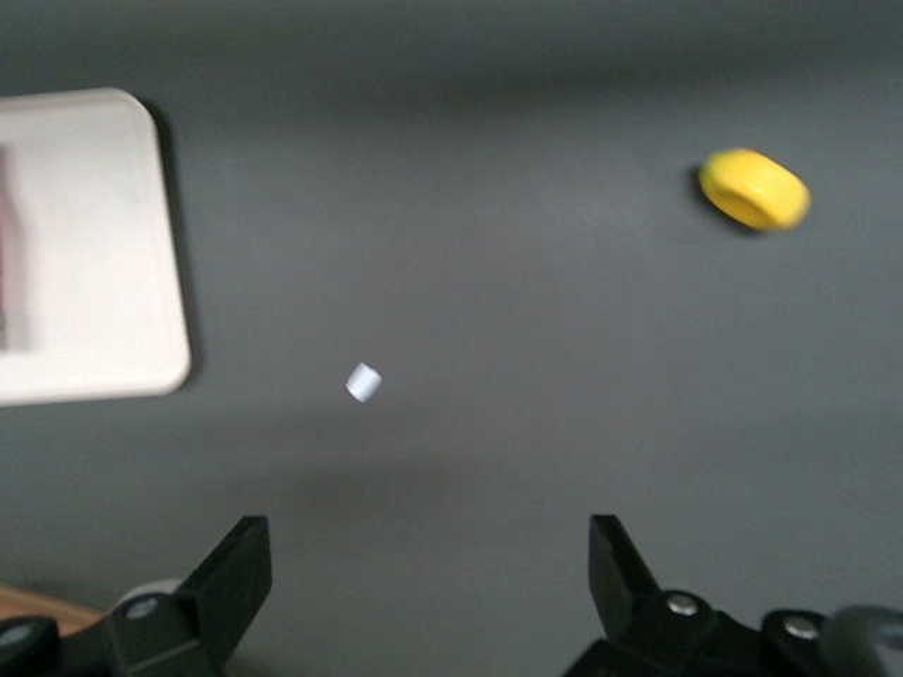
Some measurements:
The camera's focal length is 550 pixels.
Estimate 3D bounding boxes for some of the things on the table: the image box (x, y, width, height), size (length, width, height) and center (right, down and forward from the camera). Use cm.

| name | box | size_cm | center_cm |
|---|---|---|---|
| yellow toy fruit | [700, 148, 111, 83] | [8.8, 4.6, 5.4] | [24.9, -12.3, 45.2] |

